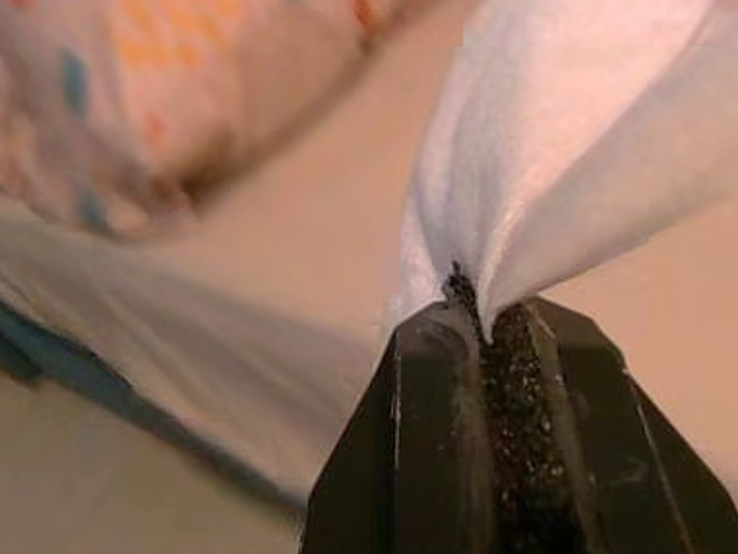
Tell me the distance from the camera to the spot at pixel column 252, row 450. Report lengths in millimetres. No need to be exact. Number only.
699
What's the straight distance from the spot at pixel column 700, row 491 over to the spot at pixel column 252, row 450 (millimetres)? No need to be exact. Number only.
659
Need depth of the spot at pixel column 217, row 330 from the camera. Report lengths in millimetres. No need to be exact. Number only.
612
